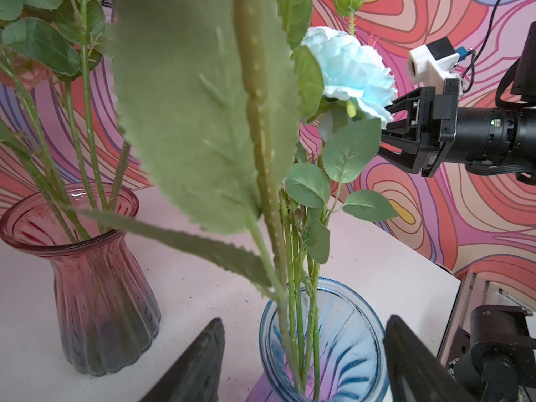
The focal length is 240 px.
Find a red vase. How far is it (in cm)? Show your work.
Location: (103, 282)
Endpoints: (40, 193), (132, 363)
Apparent size = √((132 − 40)² + (363 − 193)²) = 193 px
True size ≈ 22.0 cm
Depth = focal length × true size ÷ apparent size = 240 × 22.0 ÷ 193 = 27.4 cm
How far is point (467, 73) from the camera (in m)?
0.51
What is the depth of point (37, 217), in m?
0.23
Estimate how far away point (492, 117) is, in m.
0.24
